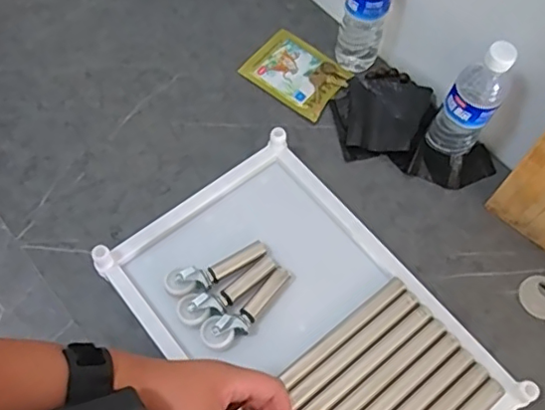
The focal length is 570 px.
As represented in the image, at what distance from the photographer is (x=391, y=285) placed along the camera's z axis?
68.7 centimetres

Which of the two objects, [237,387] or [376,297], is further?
[376,297]

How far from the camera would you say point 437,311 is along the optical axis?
26.60 inches

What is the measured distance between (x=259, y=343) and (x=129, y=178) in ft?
0.981

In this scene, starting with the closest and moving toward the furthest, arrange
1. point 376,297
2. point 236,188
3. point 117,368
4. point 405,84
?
point 117,368
point 376,297
point 236,188
point 405,84

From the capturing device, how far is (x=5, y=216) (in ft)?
2.497

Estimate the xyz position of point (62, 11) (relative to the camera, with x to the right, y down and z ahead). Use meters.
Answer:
(-0.337, -0.310, 0.908)

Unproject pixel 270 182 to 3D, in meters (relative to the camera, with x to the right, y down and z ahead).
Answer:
(-0.003, -0.030, 0.759)

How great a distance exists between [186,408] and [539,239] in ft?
1.726

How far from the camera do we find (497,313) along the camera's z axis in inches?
28.46

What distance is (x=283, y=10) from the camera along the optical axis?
36.51 inches

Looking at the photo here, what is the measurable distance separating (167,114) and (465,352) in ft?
1.708

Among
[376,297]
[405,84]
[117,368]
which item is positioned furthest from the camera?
[405,84]

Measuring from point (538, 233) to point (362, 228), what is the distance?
23.6 centimetres

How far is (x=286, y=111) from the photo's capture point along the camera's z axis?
0.848 m

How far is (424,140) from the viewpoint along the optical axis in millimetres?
795

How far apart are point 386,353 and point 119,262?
334 millimetres

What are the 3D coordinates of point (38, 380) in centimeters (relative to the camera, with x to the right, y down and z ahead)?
(-17.7, 13.3, 42.6)

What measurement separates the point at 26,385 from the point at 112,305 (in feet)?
0.964

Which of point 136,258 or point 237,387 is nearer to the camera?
point 237,387

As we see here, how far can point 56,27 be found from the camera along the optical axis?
35.25 inches

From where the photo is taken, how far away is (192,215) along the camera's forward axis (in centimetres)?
73.0

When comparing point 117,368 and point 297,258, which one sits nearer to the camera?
point 117,368
